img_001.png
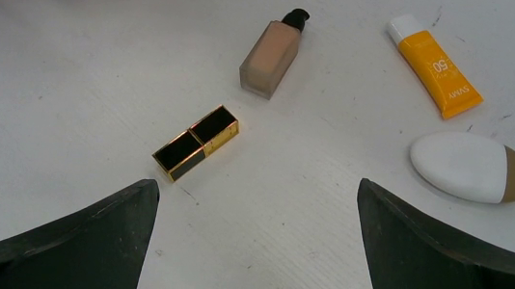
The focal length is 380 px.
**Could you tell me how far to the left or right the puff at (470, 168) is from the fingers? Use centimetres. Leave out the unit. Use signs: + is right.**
+17

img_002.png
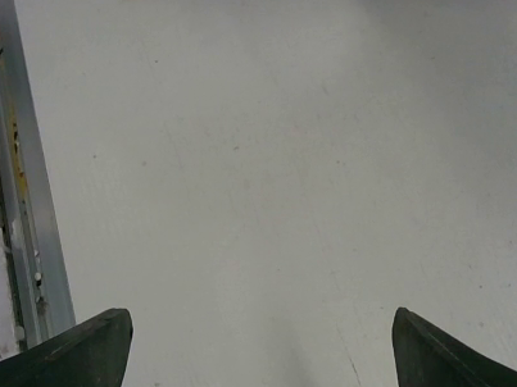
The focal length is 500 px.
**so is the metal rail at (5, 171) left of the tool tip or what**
yes

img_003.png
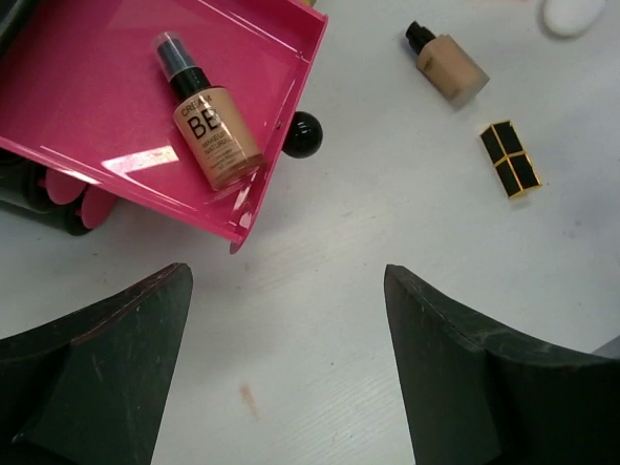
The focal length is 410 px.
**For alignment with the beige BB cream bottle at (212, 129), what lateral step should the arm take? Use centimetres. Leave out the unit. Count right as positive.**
-5

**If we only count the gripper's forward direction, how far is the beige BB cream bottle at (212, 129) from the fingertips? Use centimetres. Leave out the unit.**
11

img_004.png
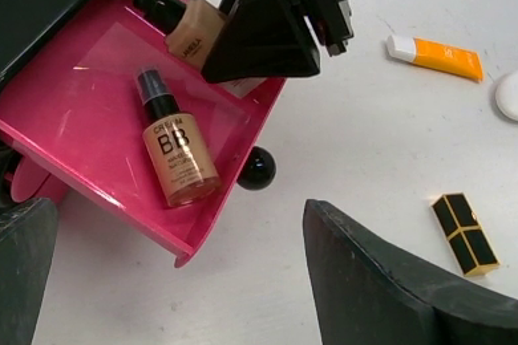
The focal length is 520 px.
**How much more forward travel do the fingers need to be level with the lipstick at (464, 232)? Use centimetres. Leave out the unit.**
16

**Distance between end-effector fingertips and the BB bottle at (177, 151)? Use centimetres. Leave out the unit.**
17

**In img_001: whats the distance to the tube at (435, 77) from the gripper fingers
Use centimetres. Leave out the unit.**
28

